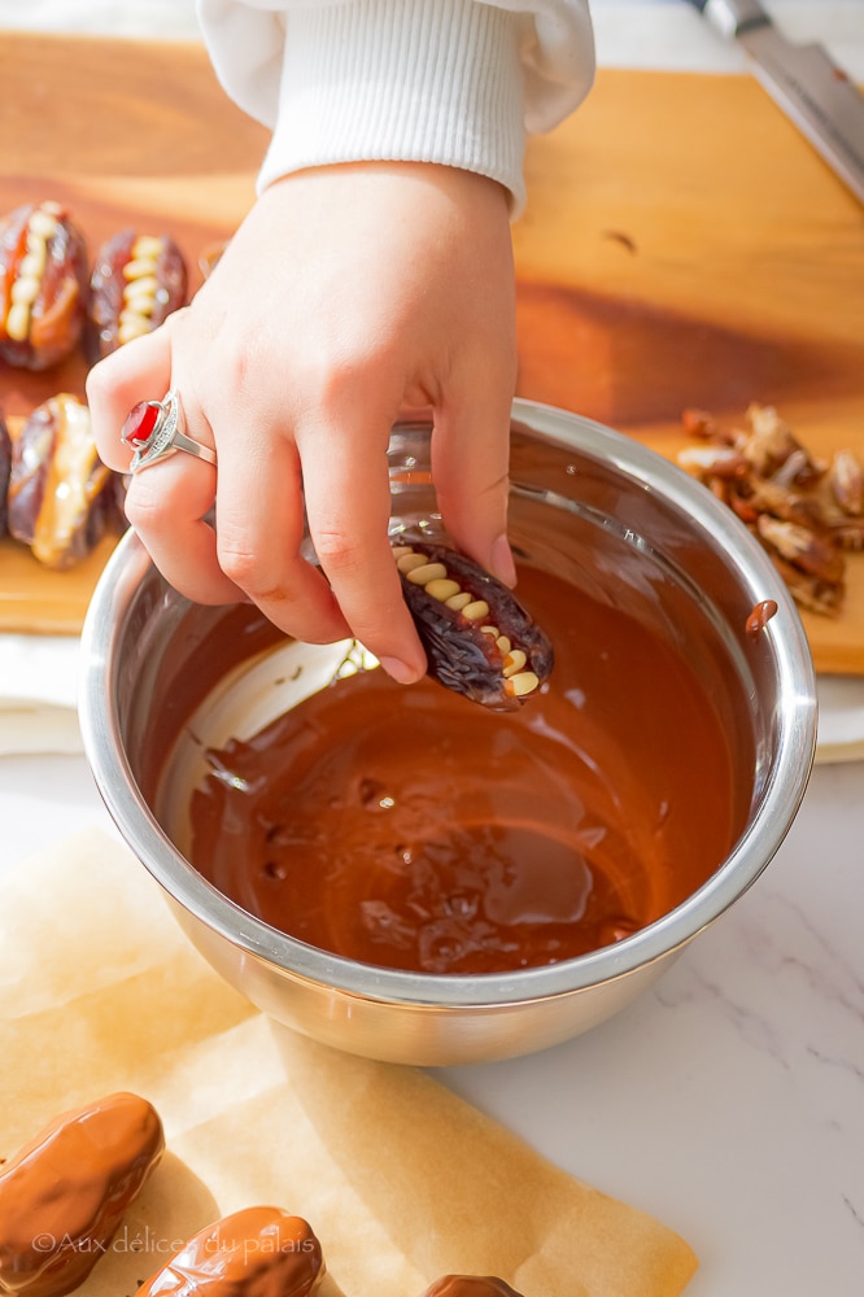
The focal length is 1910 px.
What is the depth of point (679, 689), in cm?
51.8
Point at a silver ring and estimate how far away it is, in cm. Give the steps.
Position in the image: (160, 433)
Edge pixels: (123, 423), (214, 450)
Apparent span = sqrt((214 - 123)**2 + (450 - 423)**2) = 95 px
Physical span ~ 2.2 cm
Depth = focal length * physical span / apparent span = 1910 * 2.2 / 95 = 44.2 cm
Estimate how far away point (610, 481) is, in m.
0.51
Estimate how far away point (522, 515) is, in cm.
53.6
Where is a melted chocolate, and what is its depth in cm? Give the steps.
Position in the image: (479, 806)
Edge pixels: (195, 864), (728, 755)
Apparent span = sqrt((728 - 195)**2 + (864 - 755)**2) = 544 px
Physical span ~ 14.7 cm
Depth = focal length * physical span / apparent span = 1910 * 14.7 / 544 = 51.6 cm
